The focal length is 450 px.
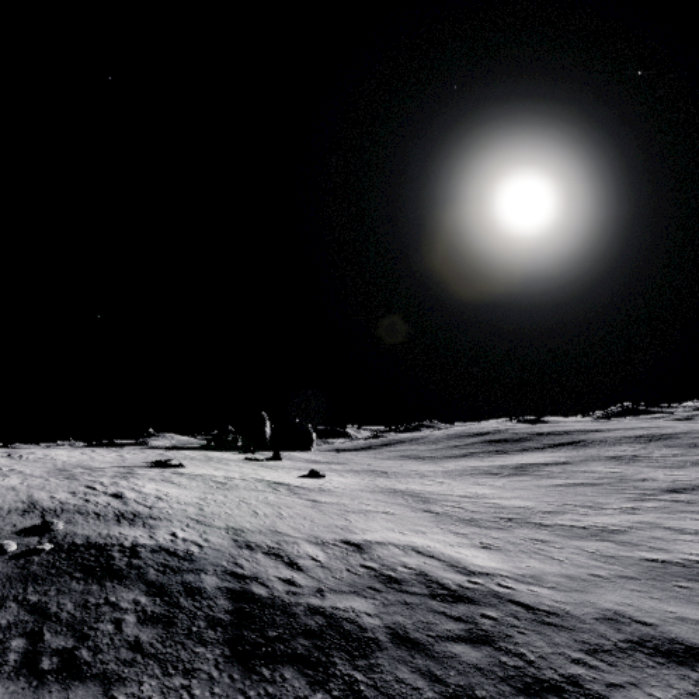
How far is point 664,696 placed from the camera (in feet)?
29.0

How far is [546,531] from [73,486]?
76.7ft

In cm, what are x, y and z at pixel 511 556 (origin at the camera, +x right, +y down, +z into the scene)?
(642, 831, 1731)

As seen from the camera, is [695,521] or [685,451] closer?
[695,521]

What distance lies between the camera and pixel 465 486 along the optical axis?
37.7 metres

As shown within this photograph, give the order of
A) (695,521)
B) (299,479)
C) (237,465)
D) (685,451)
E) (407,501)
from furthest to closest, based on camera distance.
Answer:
(685,451), (237,465), (299,479), (407,501), (695,521)

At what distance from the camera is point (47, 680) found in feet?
29.9

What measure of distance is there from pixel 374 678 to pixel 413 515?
14559mm

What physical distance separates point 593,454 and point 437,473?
22698 millimetres

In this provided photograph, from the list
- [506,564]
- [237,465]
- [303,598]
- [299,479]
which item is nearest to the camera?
[303,598]

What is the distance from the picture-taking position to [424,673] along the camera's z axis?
32.1 ft

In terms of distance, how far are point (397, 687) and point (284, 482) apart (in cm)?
2564

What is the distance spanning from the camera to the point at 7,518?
17192 mm

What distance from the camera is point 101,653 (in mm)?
10069

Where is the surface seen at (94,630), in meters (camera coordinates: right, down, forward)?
(-6.23, 6.99, 10.85)

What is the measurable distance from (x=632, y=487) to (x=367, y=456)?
49687 millimetres

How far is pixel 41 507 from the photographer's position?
18.6 m

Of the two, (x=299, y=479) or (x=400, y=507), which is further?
(x=299, y=479)

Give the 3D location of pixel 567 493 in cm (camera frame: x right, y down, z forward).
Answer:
(1587, 1070, 3193)

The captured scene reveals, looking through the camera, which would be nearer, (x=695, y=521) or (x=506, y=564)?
(x=506, y=564)

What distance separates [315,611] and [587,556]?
452 inches

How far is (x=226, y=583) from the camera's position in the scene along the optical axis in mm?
13676

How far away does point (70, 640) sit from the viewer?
10.4m
